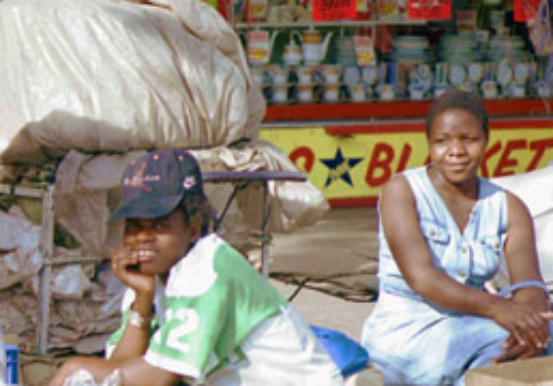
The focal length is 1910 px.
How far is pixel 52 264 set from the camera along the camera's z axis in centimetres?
771

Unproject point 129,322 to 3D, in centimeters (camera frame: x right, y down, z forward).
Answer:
(-42, 37, 551)

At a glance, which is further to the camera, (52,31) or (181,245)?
(52,31)

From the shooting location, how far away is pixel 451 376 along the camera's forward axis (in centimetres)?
645

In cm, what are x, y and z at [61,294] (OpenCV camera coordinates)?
(-88, 41, 780)

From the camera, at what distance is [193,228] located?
215 inches

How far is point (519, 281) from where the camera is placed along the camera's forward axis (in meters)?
6.57

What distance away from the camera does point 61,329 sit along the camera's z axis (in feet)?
25.7

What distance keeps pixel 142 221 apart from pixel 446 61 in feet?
28.7

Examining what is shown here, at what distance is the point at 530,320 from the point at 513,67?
7.96 m

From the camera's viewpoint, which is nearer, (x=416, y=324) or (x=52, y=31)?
(x=416, y=324)

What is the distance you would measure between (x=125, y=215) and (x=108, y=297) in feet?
8.43

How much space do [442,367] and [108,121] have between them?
1942 millimetres

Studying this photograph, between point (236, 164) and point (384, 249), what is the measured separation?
1.40m

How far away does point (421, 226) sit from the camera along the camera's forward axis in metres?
6.51

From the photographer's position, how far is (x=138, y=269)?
5468 mm

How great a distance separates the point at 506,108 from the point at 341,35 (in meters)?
1.42

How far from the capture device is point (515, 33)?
1424 centimetres

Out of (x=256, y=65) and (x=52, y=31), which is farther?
(x=256, y=65)

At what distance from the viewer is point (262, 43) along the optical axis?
521 inches

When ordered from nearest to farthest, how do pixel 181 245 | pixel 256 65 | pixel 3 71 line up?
pixel 181 245 < pixel 3 71 < pixel 256 65

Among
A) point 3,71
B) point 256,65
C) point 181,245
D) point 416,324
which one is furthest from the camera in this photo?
point 256,65

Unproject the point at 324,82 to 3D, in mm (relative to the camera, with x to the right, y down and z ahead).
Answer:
(335, -765, 13311)
